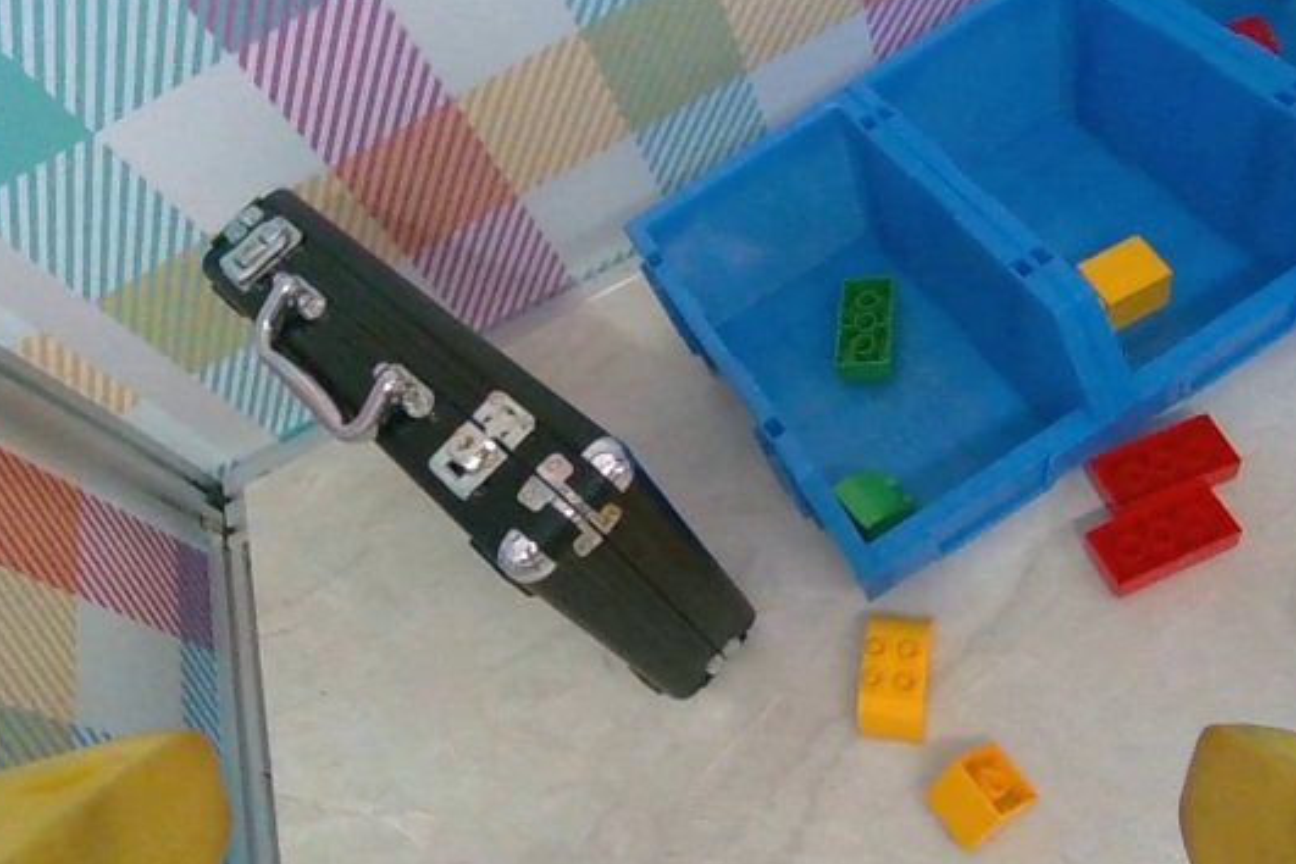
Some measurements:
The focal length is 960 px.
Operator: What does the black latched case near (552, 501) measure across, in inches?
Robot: Maybe 2.4in.
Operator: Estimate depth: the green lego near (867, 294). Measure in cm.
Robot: The green lego near (867, 294) sits about 58.4cm away.
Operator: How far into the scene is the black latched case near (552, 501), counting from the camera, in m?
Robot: Roughly 0.351m.
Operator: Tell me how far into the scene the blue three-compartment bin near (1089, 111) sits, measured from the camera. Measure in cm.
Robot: 60.4cm, roughly.
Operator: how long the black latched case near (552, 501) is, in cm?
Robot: Maybe 33.8cm.
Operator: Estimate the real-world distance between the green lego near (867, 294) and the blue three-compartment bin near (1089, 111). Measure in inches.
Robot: About 7.4in apart.
